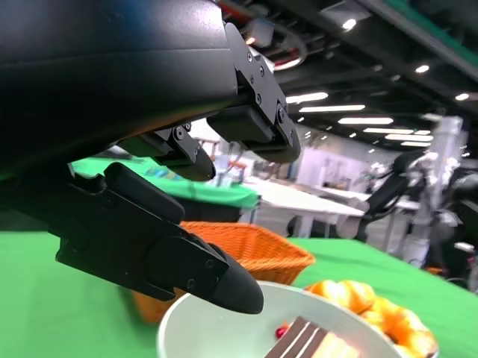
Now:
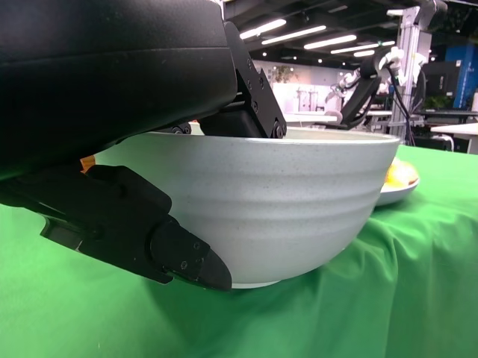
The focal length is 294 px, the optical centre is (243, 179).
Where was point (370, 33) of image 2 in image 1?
[406, 119]
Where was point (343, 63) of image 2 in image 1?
[376, 141]
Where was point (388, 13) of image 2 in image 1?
[426, 116]
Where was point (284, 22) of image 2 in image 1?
[326, 95]
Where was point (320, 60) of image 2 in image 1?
[352, 135]
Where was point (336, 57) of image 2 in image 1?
[369, 135]
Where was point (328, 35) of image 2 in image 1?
[366, 114]
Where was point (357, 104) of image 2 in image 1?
[385, 198]
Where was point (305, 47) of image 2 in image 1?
[340, 121]
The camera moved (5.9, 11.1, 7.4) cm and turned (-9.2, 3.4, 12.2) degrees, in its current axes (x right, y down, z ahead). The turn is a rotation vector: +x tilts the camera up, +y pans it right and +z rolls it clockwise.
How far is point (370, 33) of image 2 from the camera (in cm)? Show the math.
Match in image 1: (406, 119)
Lens distortion: small
Corrected for the turn = (406, 119) rotated by (9.2, -3.4, -12.2) degrees = (371, 38)
Disparity in y = 38 - 33 = 5 px, too small to triangulate
Depth by eye: about 573.1 cm
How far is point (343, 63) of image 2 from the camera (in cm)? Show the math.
Match in image 1: (376, 141)
Lens distortion: small
Corrected for the turn = (376, 141) rotated by (9.2, -3.4, -12.2) degrees = (344, 67)
Disparity in y = 67 - 63 = 4 px, too small to triangulate
Depth by eye: about 595.1 cm
